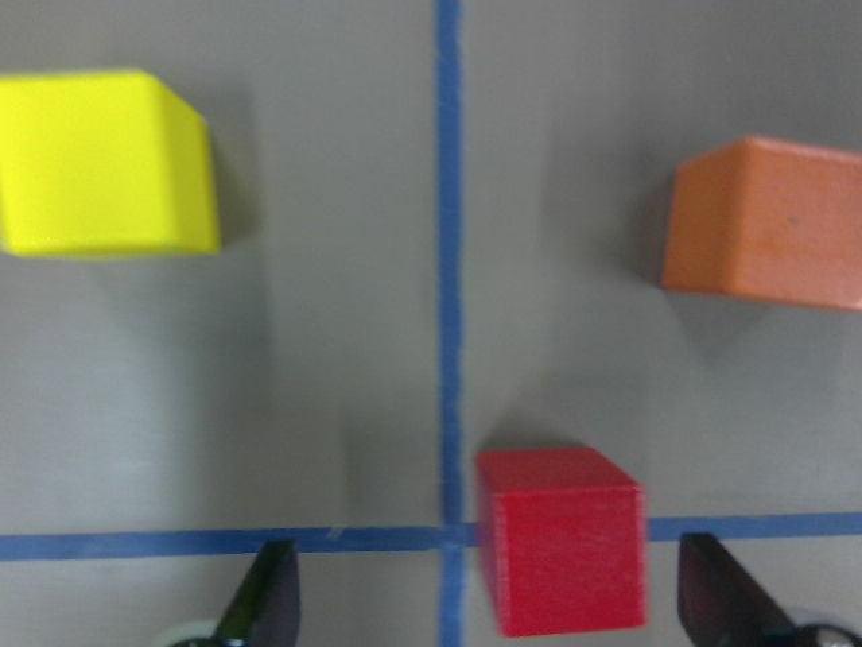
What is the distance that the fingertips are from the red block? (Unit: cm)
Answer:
4.7
